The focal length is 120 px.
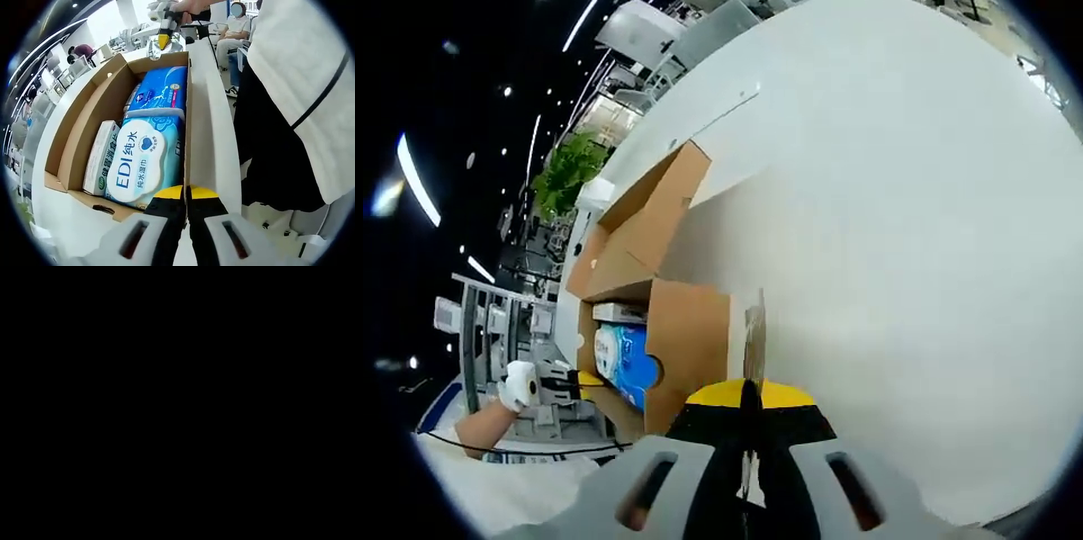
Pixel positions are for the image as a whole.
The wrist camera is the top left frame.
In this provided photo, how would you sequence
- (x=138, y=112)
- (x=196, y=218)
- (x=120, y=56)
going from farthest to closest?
(x=120, y=56) > (x=138, y=112) > (x=196, y=218)

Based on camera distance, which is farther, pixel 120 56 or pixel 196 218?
pixel 120 56

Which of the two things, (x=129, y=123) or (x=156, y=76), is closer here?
(x=129, y=123)

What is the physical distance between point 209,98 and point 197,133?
9.6 centimetres

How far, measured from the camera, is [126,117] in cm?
18.3

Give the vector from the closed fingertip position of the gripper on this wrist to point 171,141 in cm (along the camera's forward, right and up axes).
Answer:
(2.8, -1.2, 4.3)

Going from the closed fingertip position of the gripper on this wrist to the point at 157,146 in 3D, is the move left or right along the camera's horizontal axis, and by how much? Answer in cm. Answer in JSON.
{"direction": "left", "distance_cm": 2.8}

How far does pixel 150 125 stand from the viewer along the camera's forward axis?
157 millimetres

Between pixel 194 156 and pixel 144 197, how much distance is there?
104 mm

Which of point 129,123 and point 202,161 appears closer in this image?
point 129,123

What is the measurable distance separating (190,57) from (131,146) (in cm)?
40.4

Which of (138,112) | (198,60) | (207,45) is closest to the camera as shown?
(138,112)

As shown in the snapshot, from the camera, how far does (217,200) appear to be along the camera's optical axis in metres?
0.08

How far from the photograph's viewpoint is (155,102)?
178mm

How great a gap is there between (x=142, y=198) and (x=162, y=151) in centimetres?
6.1

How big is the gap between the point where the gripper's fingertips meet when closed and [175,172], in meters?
0.02

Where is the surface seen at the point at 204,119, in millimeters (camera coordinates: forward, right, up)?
(224, 40, 30)

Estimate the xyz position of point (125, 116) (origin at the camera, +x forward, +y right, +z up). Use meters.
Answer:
(0.183, -0.100, 0.033)

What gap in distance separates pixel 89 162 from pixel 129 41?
2456 millimetres

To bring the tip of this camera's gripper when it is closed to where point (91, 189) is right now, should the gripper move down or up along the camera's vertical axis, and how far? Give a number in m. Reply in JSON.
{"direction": "down", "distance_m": 0.023}

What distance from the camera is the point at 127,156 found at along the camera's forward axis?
13.4cm

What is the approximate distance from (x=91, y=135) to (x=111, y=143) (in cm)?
3.9

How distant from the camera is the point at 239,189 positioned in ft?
0.51

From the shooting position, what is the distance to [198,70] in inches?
12.53

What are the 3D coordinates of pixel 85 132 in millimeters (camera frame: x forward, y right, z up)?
(134, -150, 5)

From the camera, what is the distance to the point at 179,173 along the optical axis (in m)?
0.15

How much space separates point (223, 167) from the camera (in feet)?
0.58
